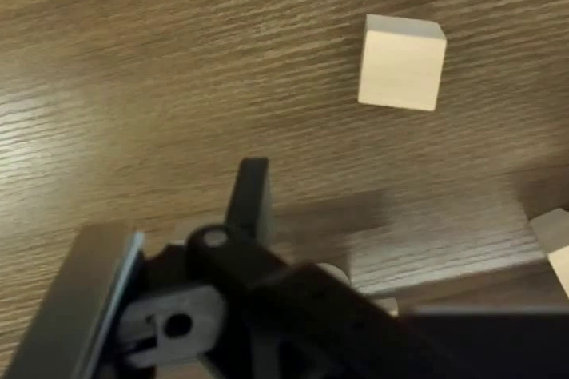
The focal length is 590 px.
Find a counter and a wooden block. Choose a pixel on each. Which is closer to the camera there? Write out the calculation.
Counter: at (155, 22), depth ≈ 25.7 cm
Wooden block: at (402, 70), depth ≈ 22.5 cm
Compare the depths: 22.5 < 25.7
Closer to the camera: wooden block
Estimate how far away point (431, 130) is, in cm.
26.4
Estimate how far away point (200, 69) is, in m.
0.26
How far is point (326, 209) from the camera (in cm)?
28.1
